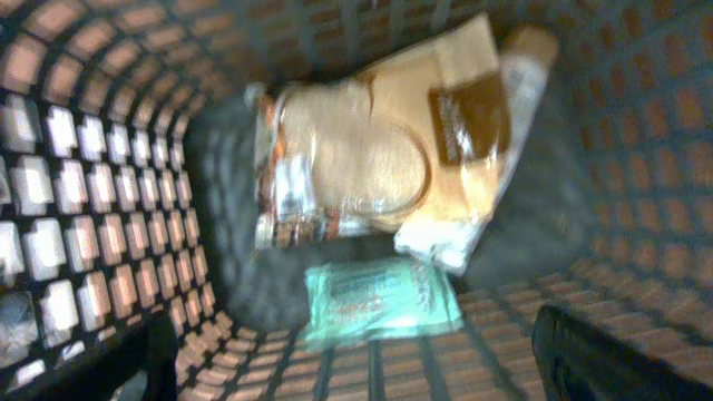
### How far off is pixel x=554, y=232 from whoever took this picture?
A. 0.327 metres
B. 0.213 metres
A.

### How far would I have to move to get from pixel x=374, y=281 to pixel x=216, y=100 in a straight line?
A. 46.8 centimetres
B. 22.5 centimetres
B.

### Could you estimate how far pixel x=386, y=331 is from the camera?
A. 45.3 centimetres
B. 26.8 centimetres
B.

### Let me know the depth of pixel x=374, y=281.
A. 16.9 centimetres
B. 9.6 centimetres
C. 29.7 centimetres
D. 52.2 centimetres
C.

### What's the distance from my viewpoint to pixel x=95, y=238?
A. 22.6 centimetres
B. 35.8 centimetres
A.

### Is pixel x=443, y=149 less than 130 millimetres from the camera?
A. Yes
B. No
B.

